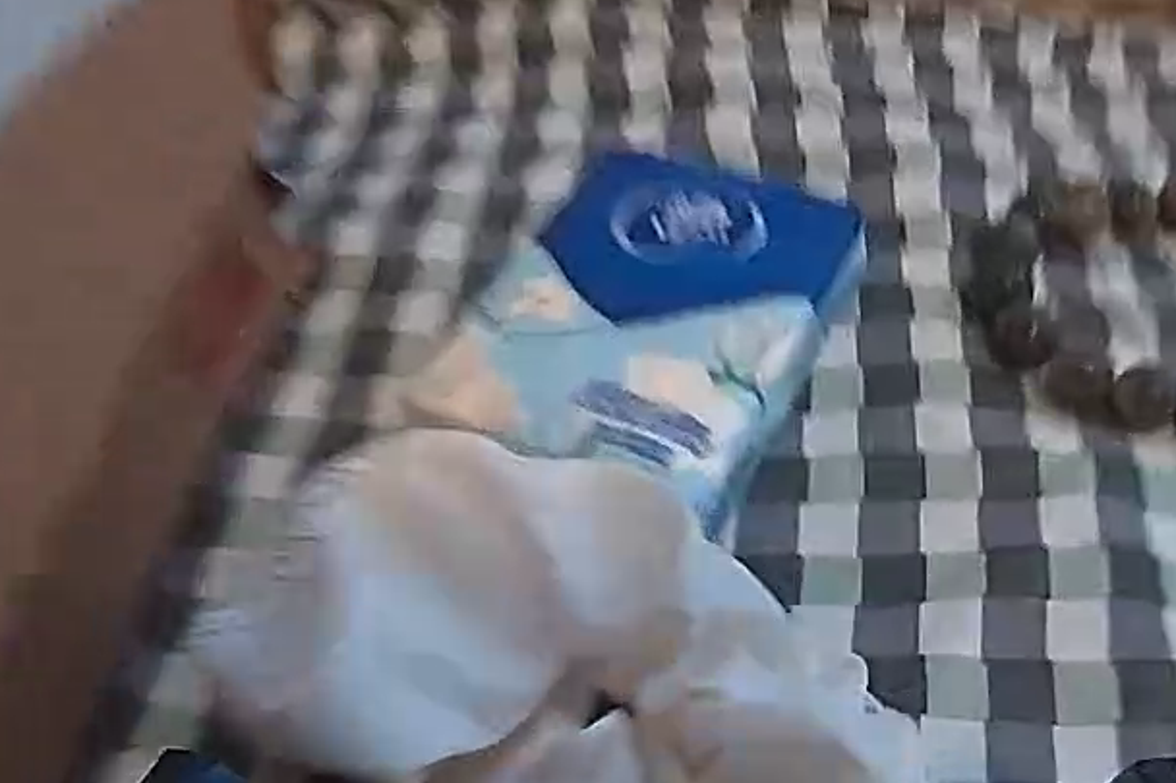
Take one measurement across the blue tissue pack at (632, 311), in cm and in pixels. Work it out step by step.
Physical size ≈ 5.5 cm
Edge pixels: (504, 264), (807, 376)
Size in pixels = √((807 − 504)² + (376 − 264)²) = 323 px
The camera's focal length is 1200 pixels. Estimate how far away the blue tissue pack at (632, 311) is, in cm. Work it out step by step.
Distance from the camera = focal length × physical size / size in pixels = 1200 × 5.5 / 323 = 20.4 cm
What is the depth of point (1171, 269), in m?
0.223
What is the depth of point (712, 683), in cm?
12.9
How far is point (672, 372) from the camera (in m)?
0.183
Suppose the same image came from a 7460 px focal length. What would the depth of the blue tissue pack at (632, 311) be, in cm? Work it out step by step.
Distance from the camera = focal length × physical size / size in pixels = 7460 × 5.5 / 323 = 127.0 cm
